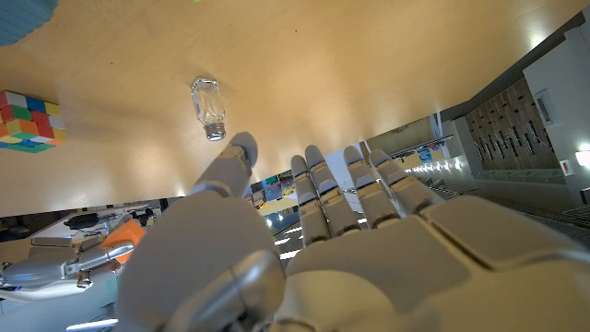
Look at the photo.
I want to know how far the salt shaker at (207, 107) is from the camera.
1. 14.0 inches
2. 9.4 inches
1. 14.0 inches
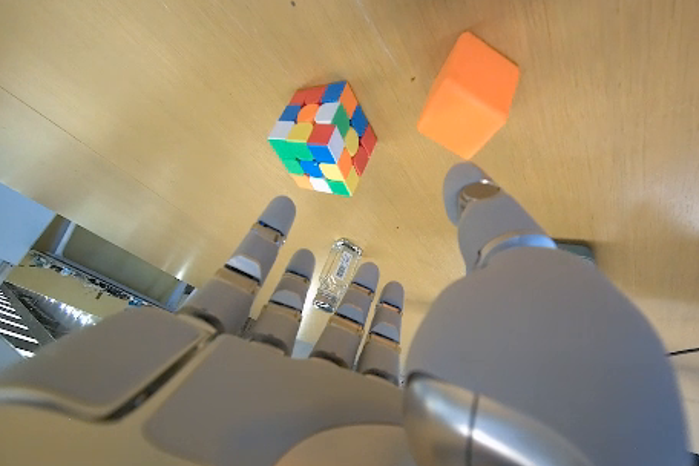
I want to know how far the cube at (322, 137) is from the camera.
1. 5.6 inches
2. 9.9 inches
2. 9.9 inches
